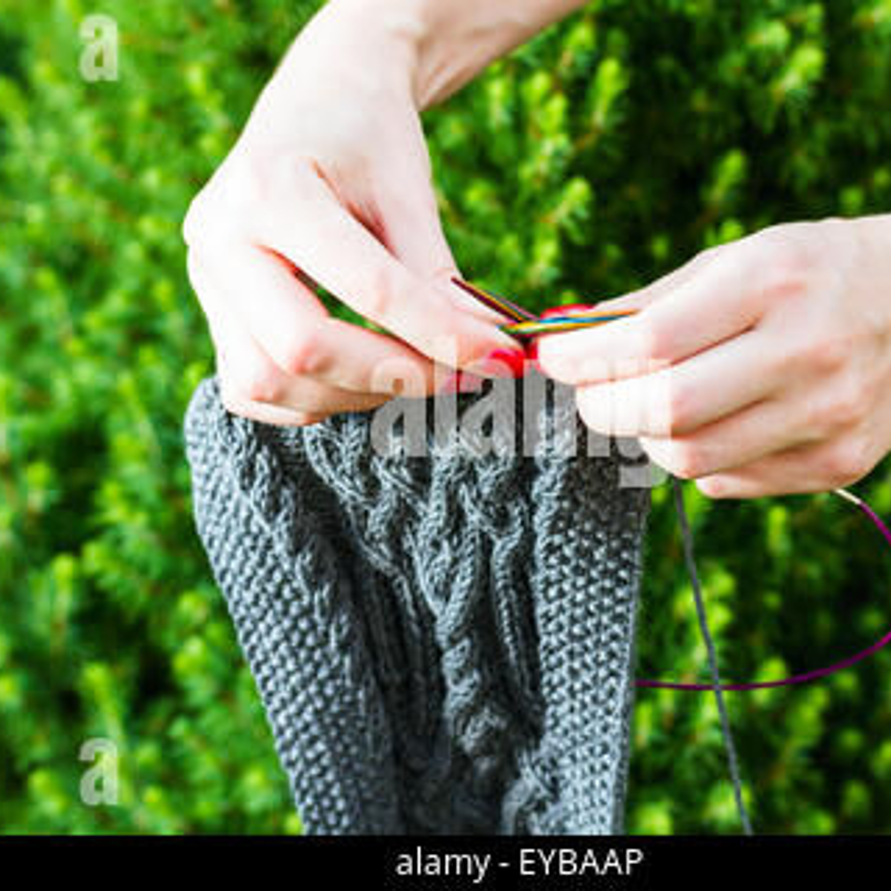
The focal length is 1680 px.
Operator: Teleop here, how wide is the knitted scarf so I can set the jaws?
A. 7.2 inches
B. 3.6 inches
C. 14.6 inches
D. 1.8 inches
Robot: A
